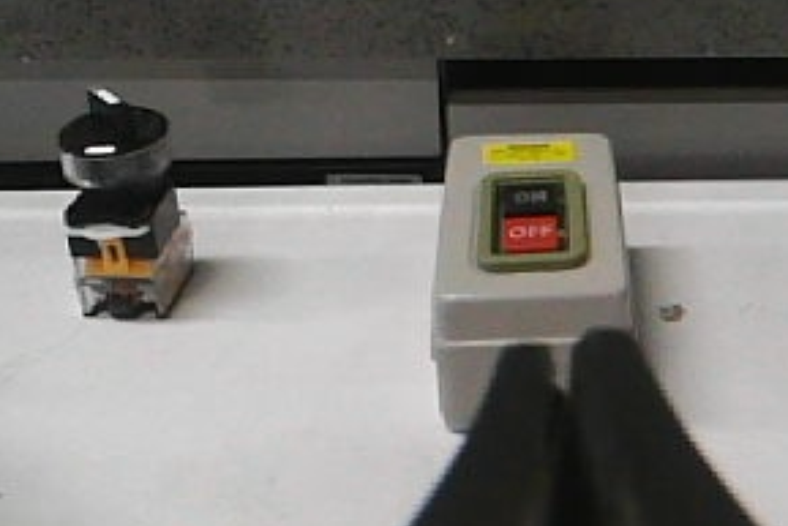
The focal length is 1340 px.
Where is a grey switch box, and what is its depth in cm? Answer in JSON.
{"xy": [530, 235], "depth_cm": 41.6}
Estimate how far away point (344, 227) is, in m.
0.519
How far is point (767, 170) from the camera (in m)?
0.563
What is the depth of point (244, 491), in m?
0.385
